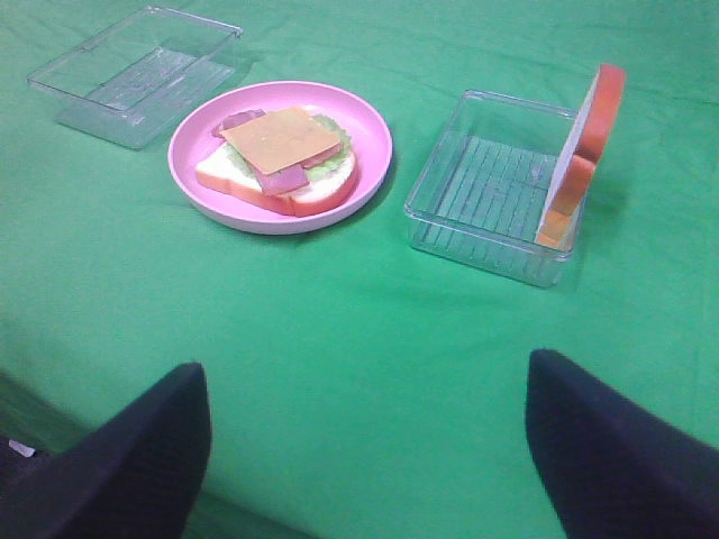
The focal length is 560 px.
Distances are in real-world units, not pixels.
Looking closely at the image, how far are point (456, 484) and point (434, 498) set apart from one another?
1.6 centimetres

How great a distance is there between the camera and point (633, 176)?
1.766 ft

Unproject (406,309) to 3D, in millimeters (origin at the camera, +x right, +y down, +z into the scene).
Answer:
(36, 46, 434)

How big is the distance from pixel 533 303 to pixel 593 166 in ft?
0.37

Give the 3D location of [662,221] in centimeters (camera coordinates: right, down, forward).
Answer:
(26.7, -2.4, 49.9)

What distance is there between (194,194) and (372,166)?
163 mm

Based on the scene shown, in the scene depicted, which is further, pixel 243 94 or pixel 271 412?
pixel 243 94

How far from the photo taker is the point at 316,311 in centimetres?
43.2

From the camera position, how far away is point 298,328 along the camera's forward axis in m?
0.42

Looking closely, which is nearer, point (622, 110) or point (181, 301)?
point (181, 301)

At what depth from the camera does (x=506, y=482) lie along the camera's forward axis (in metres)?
0.35

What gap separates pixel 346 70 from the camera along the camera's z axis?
2.175 ft

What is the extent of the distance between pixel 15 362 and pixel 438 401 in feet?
0.99

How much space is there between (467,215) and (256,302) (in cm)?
20.1

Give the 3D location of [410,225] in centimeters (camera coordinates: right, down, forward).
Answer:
(4.2, -2.0, 45.7)

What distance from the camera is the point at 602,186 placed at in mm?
528

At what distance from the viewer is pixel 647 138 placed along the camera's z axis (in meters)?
0.58

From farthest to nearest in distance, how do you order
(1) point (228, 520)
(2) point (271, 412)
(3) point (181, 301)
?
1. (3) point (181, 301)
2. (2) point (271, 412)
3. (1) point (228, 520)

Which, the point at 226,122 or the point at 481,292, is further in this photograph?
the point at 226,122

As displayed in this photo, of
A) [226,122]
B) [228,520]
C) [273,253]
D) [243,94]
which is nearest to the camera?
[228,520]

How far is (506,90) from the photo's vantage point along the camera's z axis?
635mm

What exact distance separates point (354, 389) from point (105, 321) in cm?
19.7

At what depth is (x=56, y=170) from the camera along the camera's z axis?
21.20 inches
